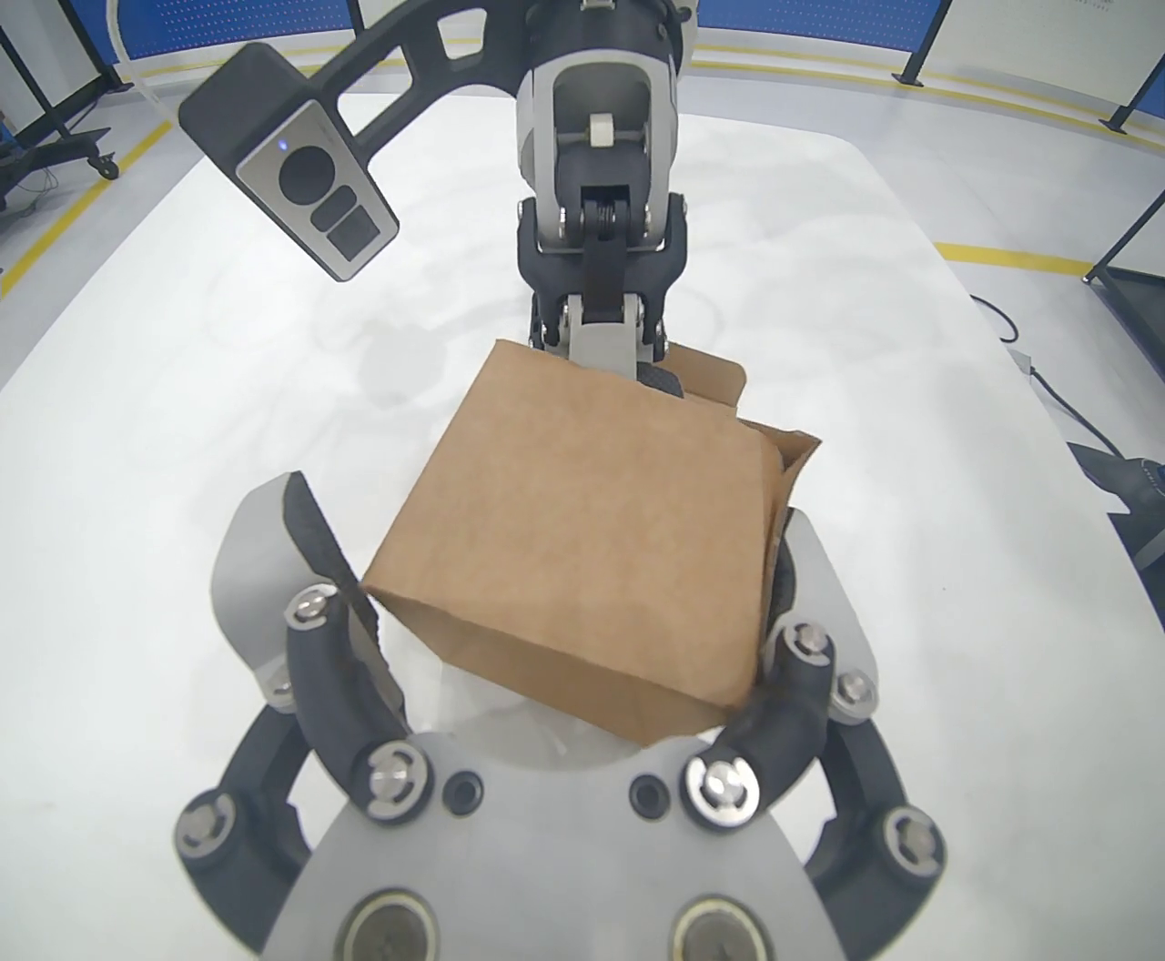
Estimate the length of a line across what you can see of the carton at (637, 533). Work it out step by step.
Real span ≈ 8.3 cm
Opposite edges: (436, 447), (763, 588)
Span in pixels = √((763 - 436)² + (588 - 447)²) = 356 px
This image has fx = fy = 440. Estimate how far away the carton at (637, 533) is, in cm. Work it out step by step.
Depth = focal length · real span / span in pixels = 440 · 8.3 / 356 = 10.3 cm
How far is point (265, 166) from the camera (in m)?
0.12
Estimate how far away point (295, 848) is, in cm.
6.6
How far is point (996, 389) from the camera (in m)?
0.24
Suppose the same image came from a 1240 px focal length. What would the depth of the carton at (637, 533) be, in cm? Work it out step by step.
Depth = focal length · real span / span in pixels = 1240 · 8.3 / 356 = 28.9 cm
